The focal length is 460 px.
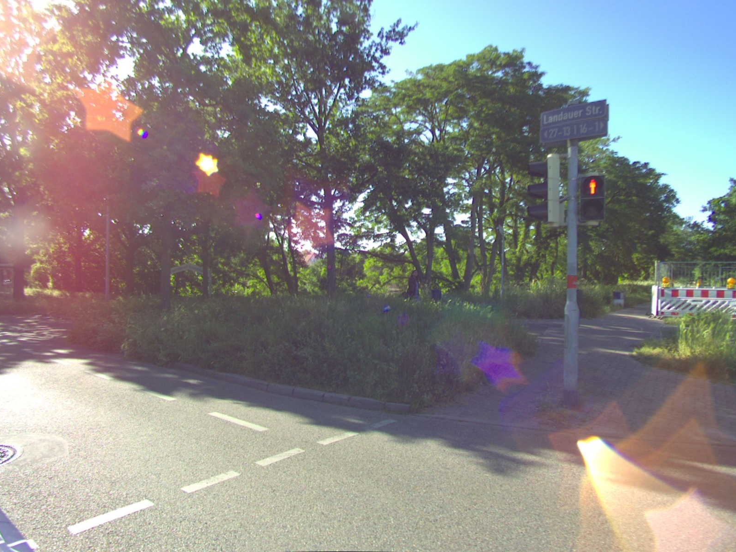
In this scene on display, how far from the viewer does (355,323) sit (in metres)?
7.29

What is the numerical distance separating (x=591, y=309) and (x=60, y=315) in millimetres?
19952

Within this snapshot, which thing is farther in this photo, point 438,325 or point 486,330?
point 486,330

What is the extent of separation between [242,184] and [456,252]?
71.3ft

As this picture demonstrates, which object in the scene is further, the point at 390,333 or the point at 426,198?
the point at 426,198

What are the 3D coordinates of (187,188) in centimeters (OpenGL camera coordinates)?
(-402, 189, -1001)

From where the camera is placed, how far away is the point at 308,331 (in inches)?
286

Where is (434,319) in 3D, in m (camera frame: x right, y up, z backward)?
(1.12, -0.72, -7.90)

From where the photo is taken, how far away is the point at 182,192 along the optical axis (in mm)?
10133

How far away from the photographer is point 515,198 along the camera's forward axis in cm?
3312

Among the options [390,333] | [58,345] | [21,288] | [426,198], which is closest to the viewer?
[390,333]

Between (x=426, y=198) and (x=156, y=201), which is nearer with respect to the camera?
(x=156, y=201)

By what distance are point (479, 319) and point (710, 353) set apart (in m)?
3.49

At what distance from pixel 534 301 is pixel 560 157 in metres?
10.1

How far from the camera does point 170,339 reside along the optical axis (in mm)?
8660

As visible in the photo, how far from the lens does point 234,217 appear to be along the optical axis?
1086cm

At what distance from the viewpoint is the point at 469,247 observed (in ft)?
98.2

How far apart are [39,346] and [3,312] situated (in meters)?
12.5

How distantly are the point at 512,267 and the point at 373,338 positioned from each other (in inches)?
1394

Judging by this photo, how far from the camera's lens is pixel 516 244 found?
41.2 meters

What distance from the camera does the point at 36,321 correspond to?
17032 millimetres

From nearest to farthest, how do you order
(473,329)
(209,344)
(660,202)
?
1. (473,329)
2. (209,344)
3. (660,202)

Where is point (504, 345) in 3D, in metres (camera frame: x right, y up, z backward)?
(2.26, -1.11, -7.76)
